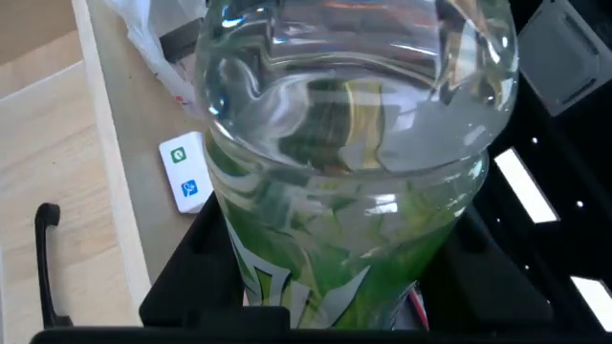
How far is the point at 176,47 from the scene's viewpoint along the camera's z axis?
0.56 metres

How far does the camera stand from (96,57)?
0.986 feet

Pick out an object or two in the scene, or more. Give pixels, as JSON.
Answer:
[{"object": "bottle", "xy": [354, 191]}]

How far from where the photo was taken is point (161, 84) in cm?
45.0

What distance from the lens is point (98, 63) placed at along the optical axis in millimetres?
298

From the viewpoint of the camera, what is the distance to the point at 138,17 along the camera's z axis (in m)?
0.36
